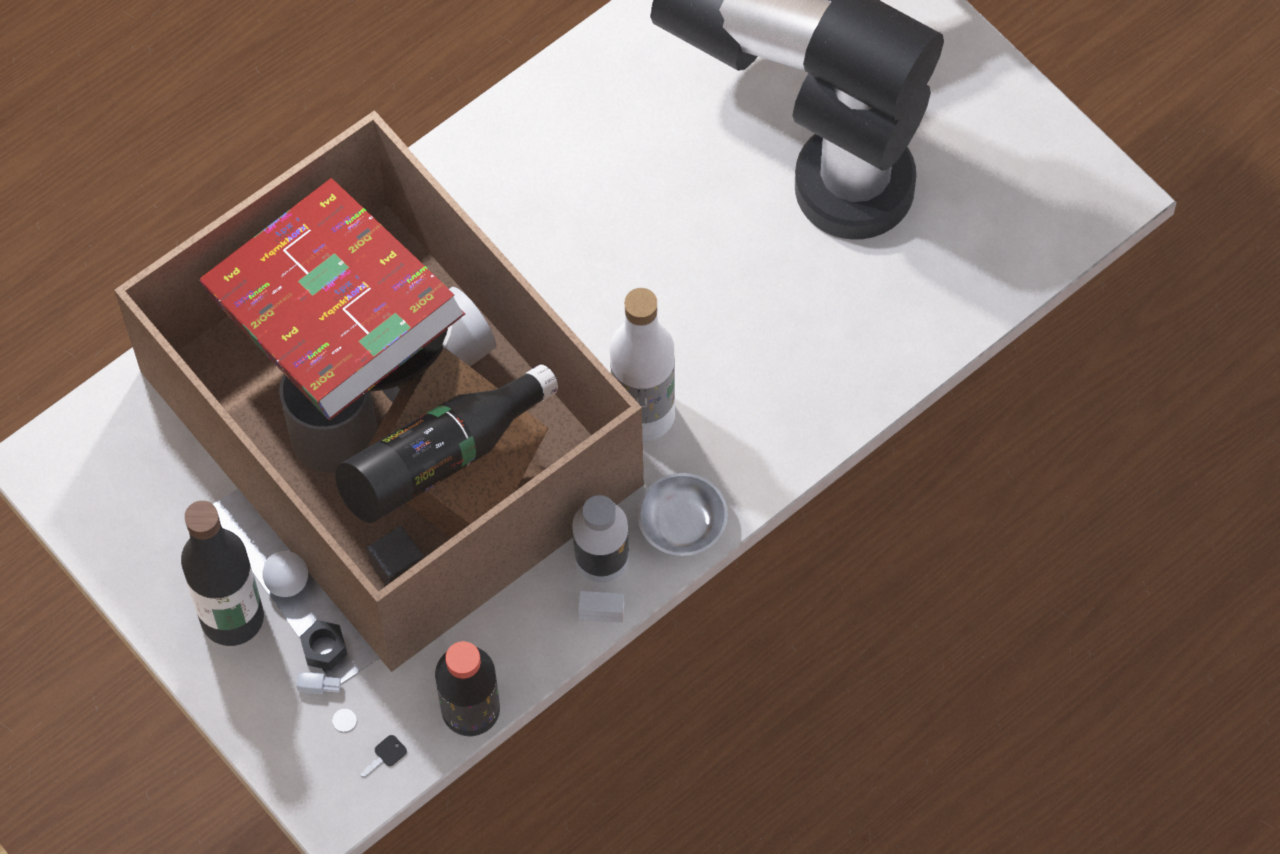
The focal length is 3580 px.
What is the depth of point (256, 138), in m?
4.46
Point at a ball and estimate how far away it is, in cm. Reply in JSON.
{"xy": [284, 573], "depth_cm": 330.9}
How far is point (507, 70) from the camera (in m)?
4.50
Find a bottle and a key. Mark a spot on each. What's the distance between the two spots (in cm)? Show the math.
Bottle: pixel (467, 689), depth: about 319.6 cm
Key: pixel (386, 753), depth: about 327.5 cm
Gap in the image plane: about 10.1 cm
Depth gap = 327.5 - 319.6 = 7.9 cm
Total distance = sqrt(gap in the image plane^2 + depth gap^2) = sqrt(10.1^2 + 7.9^2) = 12.8 cm
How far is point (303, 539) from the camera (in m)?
3.27
